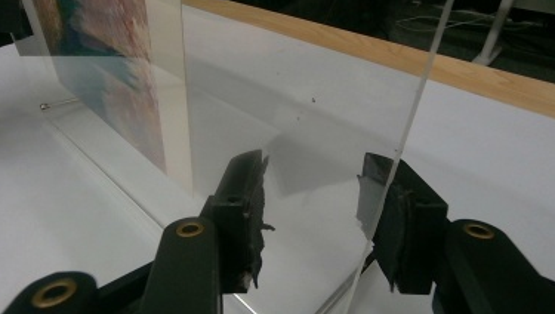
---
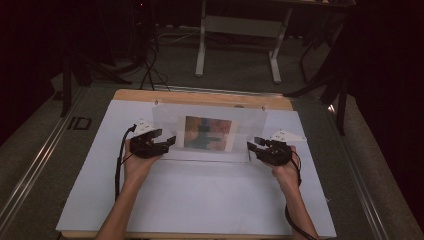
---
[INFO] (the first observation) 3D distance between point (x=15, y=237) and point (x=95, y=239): 5.9 centimeters
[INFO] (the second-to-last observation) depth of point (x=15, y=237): 22.2 centimeters
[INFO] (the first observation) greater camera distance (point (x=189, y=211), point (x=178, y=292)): point (x=189, y=211)
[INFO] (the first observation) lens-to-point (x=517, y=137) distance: 25.3 centimeters
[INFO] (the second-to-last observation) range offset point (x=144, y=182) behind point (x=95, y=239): 3.3 centimeters
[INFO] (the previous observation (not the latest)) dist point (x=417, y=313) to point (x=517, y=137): 17.6 centimeters
